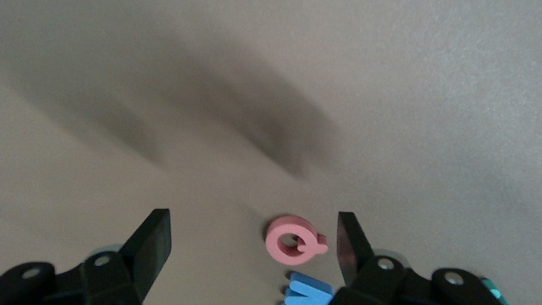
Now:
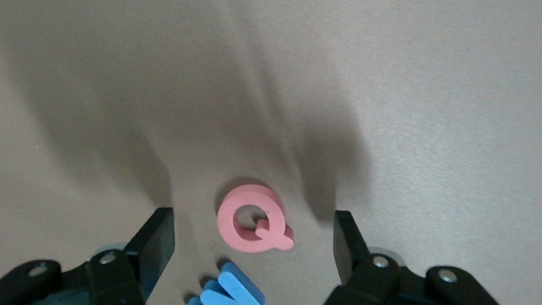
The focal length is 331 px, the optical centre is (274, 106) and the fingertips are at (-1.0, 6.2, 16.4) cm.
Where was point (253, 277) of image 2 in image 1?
[316, 275]
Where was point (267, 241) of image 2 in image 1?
[308, 252]
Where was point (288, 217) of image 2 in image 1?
[316, 227]
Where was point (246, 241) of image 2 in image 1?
[293, 257]
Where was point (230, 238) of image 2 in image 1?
[282, 259]
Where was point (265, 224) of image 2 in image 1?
[301, 241]
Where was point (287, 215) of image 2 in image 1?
[315, 227]
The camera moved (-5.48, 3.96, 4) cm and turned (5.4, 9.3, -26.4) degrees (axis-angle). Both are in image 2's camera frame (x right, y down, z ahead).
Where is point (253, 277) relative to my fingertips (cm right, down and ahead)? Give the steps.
Same point in image 1: (316, 275)
Lens distortion: small
With the camera's turn undone = (316, 275) rotated by (-5.4, -9.3, 26.4) degrees = (172, 306)
Disparity in x = 172 - 253 = -81 px
Pixels from centre = 172 - 274 = -102 px
Depth = (focal length * move right - pixels from centre * move ahead) / disparity = (331 * (-5.48) - (-102) * 4) / (-81) = (-1813.88 - (-408)) / (-81) = -1405.88 / (-81) = 17.4 cm
Right of the camera = (x - centre x) * depth / focal length = (253 - 274) * 17.4 / 331 = -1.1 cm
Down from the camera = (y - centre y) * depth / focal length = (277 - 106) * 17.4 / 331 = 9.0 cm
From the fingertips = (right, down, depth) - fingertips = (-1.1, 9.0, 17.4) - (-1.0, 6.2, 16.4) = (-0.1, 2.8, 1.0) cm
If I closed now, would that point be between the fingertips? no
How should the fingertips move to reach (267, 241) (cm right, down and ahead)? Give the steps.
Same point in image 1: (308, 252)
Lens distortion: small
With the camera's turn undone = (308, 252) rotated by (-5.4, -9.3, 26.4) degrees = (176, 280)
Disparity in x = 176 - 267 = -91 px
Pixels from centre = 176 - 274 = -98 px
Depth = (focal length * move right - pixels from centre * move ahead) / disparity = (331 * (-5.48) - (-98) * 4) / (-91) = (-1813.88 - (-392)) / (-91) = -1421.88 / (-91) = 15.6 cm
Right of the camera = (x - centre x) * depth / focal length = (267 - 274) * 15.6 / 331 = -0.3 cm
Down from the camera = (y - centre y) * depth / focal length = (241 - 106) * 15.6 / 331 = 6.4 cm
From the fingertips = (right, down, depth) - fingertips = (-0.3, 6.4, 15.6) - (-1.0, 6.2, 16.4) = (0.7, 0.2, -0.8) cm
If I closed now, would that point be between the fingertips? yes
